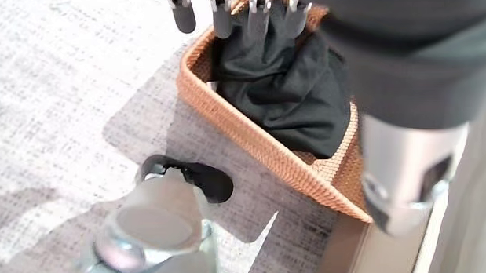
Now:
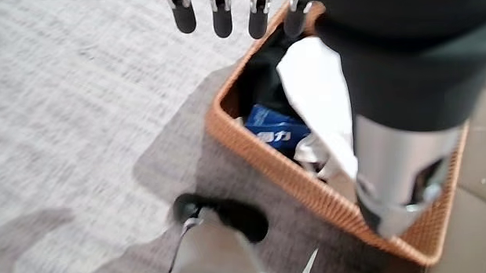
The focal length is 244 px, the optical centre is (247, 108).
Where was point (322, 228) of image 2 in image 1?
[284, 192]
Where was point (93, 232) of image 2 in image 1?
[59, 188]
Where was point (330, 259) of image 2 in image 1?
[289, 220]
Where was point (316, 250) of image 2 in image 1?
[276, 212]
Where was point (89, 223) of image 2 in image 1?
[56, 179]
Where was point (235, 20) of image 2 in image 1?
out of view
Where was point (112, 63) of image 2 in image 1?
[85, 22]
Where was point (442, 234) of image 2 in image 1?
hidden
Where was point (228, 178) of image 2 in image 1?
[198, 144]
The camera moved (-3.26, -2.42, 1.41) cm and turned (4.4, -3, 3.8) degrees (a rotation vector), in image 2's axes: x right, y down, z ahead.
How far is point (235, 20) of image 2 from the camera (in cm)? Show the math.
Same point in image 1: out of view, so can't triangulate
Depth ~ 68.0 cm
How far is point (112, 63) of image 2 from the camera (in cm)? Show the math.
Same point in image 1: (85, 22)
Lens distortion: small
With the camera's turn undone = (85, 22) rotated by (-4.4, 3, -3.8) degrees = (102, 55)
Parallax in x = 102 - 112 = -10 px
Pixels from centre = 102 - 247 = -145 px
Depth = (focal length * move right - pixels from centre * move ahead) / parallax = (244 * (-3.26) - (-145) * 1.41) / (-10) = (-795.44 - (-204.45)) / (-10) = -590.99 / (-10) = 59.1 cm
